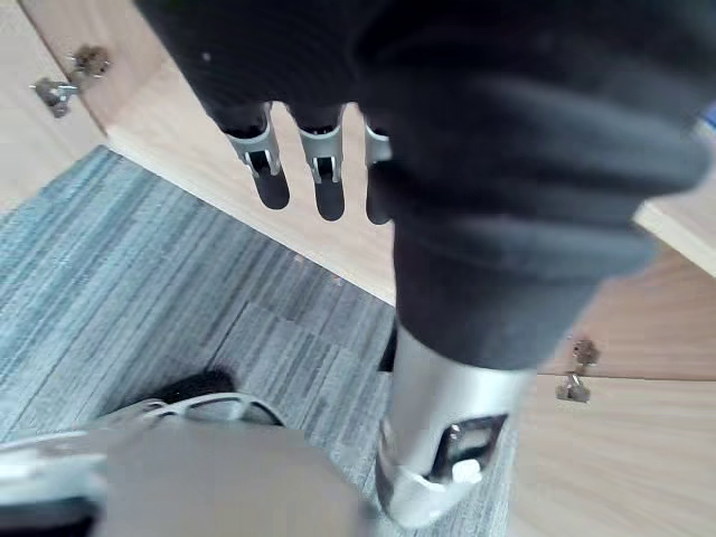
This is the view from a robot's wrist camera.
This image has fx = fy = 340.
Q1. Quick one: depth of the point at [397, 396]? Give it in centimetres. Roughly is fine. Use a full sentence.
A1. The z-distance from the camera to the point at [397, 396] is 9 cm.

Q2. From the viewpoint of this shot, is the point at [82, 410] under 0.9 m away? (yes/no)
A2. Yes

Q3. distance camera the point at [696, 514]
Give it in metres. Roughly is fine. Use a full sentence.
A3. The point at [696, 514] sits 0.35 m from the camera.

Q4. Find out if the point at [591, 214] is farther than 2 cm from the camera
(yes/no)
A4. Yes

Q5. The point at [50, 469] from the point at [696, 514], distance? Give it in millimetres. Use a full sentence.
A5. Measured point to point, the point at [50, 469] and the point at [696, 514] are 565 mm apart.

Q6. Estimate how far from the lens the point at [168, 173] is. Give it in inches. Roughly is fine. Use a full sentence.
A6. The z-distance from the camera to the point at [168, 173] is 22 in.

